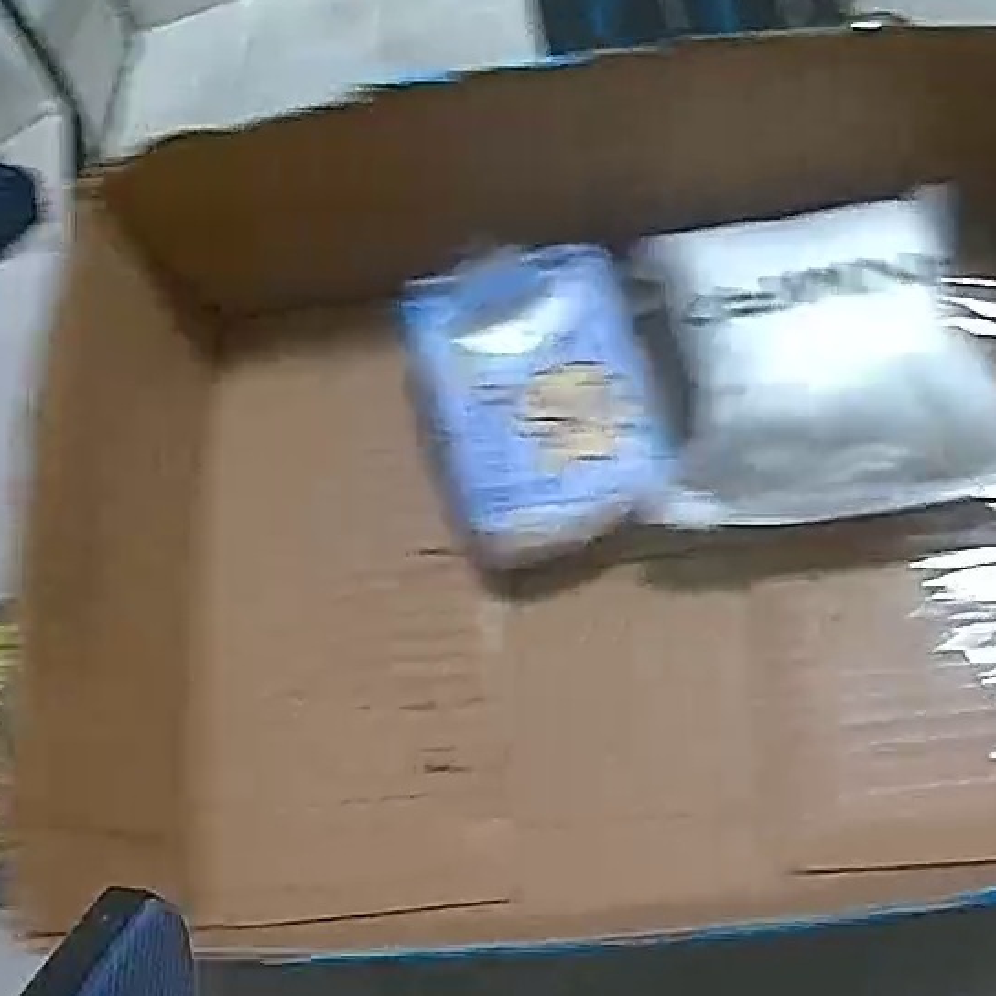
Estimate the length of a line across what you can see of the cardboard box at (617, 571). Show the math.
True size ≈ 27.6 cm
Edge pixels: (559, 67), (659, 936)
Size in pixels = √((659 - 559)² + (936 - 67)²) = 875 px
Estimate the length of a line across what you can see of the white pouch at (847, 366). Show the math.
True size ≈ 9.9 cm
Edge pixels: (826, 213), (869, 514)
Size in pixels = √((869 - 826)² + (514 - 213)²) = 304 px
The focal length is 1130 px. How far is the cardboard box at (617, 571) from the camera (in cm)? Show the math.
Depth = focal length · true size / size in pixels = 1130 · 27.6 / 875 = 35.6 cm
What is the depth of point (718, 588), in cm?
37.9
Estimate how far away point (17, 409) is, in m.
0.44
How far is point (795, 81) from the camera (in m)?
0.33
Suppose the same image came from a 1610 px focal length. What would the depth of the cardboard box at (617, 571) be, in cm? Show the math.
Depth = focal length · true size / size in pixels = 1610 · 27.6 / 875 = 50.8 cm
